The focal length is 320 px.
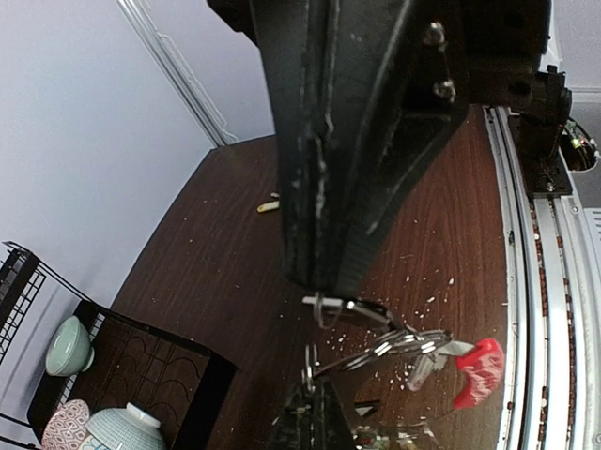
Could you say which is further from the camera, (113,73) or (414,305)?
(113,73)

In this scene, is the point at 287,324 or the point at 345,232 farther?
the point at 287,324

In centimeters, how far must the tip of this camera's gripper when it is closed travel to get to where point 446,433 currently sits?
23.3

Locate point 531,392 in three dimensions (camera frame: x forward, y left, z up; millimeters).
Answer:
(224, -212, -151)

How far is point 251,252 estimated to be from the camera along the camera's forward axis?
19.76 inches

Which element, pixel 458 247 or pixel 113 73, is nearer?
pixel 458 247

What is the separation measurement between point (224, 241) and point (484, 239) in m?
0.415

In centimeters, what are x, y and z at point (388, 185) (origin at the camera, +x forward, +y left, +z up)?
(7.6, -1.9, 1.2)

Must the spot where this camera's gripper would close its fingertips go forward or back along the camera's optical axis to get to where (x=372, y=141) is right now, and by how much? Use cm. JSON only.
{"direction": "back", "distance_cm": 3.8}

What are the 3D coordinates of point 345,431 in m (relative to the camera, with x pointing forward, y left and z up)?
(0.064, -0.008, -0.046)

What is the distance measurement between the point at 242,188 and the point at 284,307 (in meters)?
0.314

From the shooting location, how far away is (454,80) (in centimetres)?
7.2

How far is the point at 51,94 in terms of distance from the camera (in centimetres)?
44.6

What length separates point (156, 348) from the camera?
42.1 cm

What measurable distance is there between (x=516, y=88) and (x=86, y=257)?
70.4 cm

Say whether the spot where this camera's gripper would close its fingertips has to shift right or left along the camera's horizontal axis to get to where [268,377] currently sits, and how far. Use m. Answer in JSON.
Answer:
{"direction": "left", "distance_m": 0.051}

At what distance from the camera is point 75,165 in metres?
0.515

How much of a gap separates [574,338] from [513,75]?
0.994 feet

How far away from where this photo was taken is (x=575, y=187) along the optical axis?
0.327 metres

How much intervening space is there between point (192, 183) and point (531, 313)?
29.51 inches

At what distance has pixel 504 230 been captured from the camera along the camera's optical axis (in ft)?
1.136

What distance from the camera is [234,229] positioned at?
559 millimetres

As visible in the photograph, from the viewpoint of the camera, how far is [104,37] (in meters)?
0.531

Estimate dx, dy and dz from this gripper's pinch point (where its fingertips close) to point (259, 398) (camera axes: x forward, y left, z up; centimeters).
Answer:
(23.9, 6.0, -14.1)

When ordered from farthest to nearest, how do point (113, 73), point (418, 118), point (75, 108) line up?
point (113, 73) > point (75, 108) > point (418, 118)

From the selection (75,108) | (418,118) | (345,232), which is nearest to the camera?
(345,232)

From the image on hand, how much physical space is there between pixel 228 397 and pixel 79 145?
0.567 metres
